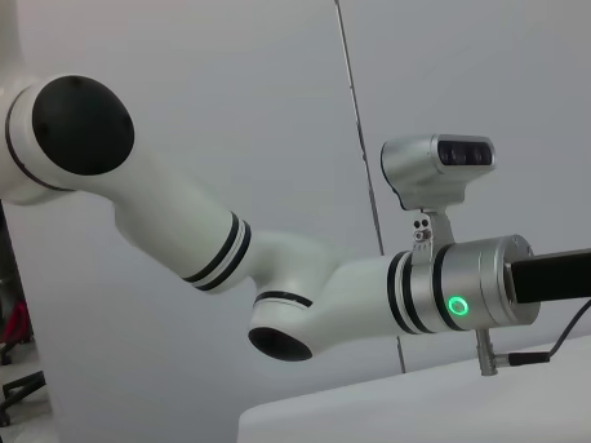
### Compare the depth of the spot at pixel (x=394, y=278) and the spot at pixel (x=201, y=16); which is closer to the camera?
the spot at pixel (x=394, y=278)

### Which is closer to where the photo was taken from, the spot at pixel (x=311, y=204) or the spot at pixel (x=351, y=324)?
the spot at pixel (x=351, y=324)

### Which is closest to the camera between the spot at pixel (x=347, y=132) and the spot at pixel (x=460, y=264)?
the spot at pixel (x=460, y=264)

